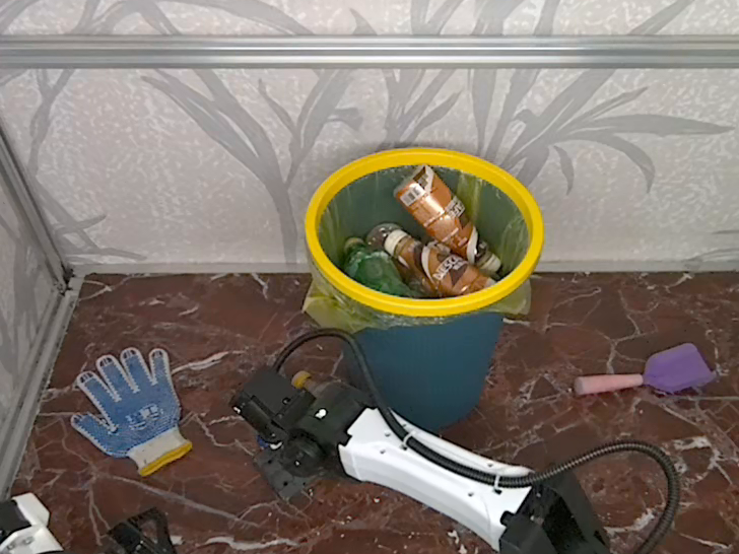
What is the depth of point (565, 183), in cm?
116.9
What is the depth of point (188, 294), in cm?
121.6
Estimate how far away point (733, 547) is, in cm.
93.6
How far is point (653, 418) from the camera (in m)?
1.06
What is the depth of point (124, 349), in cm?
113.4
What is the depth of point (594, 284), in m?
1.23
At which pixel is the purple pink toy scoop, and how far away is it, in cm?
(674, 369), 110.2 cm
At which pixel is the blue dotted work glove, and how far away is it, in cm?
(142, 422), 104.5 cm
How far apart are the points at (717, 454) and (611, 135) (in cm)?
48.0
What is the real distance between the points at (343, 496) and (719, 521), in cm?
48.3
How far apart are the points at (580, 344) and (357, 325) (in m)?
0.46
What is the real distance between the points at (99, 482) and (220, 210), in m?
0.46
